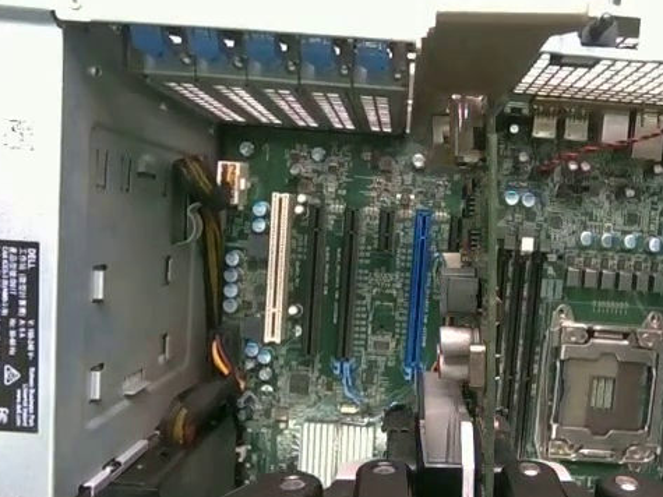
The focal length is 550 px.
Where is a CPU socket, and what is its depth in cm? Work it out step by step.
Position in the image: (602, 399)
Opposite edges: (597, 460), (607, 325)
Size in the image = √((607 - 597)² + (460 - 325)²) = 135 px
True size ≈ 8.3 cm
Depth = focal length · true size / size in the image = 550 · 8.3 / 135 = 33.8 cm
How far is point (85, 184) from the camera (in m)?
0.192
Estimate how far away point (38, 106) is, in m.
0.175
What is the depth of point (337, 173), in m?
0.322
